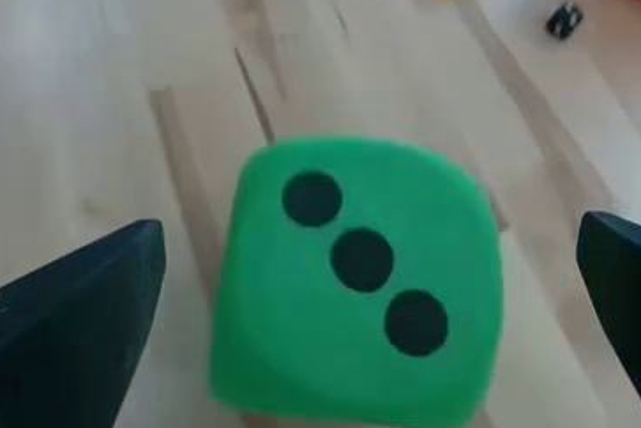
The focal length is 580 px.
Operator: What translation, sideways and vertical only, points the jaws at the die at [361, 280]? [cm]
Robot: Go 0.3 centimetres to the left and 3.0 centimetres down.
Operator: remaining end effector advance to the die at [361, 280]? [cm]
Robot: Estimated 3.6 centimetres.
